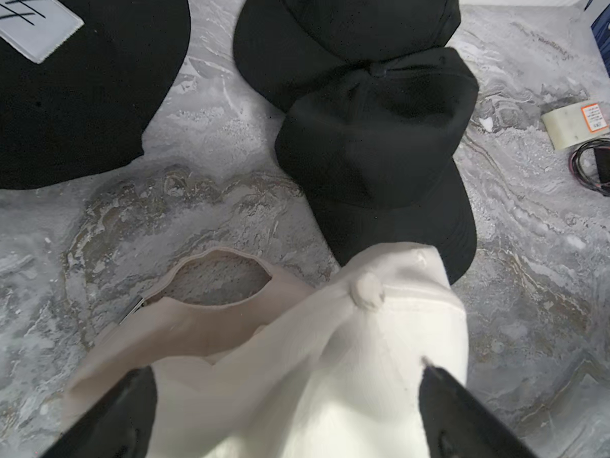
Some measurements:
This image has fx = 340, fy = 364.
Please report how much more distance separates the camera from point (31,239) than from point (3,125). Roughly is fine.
Around 53 mm deeper.
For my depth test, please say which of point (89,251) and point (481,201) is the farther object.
Point (481,201) is further away.
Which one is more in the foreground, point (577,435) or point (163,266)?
Point (163,266) is the nearer one.
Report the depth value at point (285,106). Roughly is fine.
I'd say 294 mm.
